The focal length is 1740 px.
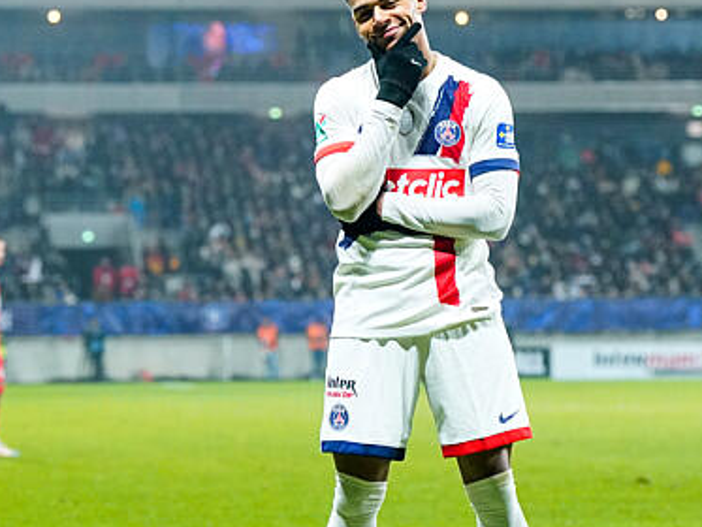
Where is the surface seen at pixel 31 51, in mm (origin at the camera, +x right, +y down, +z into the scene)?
(-9154, -6060, 49680)

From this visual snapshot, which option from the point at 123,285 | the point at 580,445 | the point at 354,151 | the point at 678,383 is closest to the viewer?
the point at 354,151

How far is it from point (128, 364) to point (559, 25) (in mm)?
17872

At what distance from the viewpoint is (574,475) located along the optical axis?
1593 centimetres

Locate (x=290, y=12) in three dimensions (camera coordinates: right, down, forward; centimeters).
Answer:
(-173, -721, 4974)

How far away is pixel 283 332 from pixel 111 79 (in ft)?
36.5

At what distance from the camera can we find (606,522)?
39.4 feet

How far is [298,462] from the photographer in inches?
695

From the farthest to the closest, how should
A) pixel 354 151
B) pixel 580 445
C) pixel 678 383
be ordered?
1. pixel 678 383
2. pixel 580 445
3. pixel 354 151

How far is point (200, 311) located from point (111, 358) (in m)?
2.35

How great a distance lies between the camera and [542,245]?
46.2 meters

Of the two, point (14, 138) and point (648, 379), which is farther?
point (14, 138)

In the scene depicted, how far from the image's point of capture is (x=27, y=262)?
43506mm

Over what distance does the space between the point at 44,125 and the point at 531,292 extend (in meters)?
14.9

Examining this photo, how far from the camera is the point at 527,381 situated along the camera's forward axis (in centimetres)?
3956

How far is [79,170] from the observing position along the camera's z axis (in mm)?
47274

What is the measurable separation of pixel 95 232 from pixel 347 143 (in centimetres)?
4152

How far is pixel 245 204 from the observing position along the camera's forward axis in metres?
47.0

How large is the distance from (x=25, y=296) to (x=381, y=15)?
125ft

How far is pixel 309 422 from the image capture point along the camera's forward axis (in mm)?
24513

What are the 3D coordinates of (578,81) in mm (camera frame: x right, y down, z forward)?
(6459, -5151, 49078)

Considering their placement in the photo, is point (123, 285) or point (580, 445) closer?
point (580, 445)

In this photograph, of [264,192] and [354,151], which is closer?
[354,151]
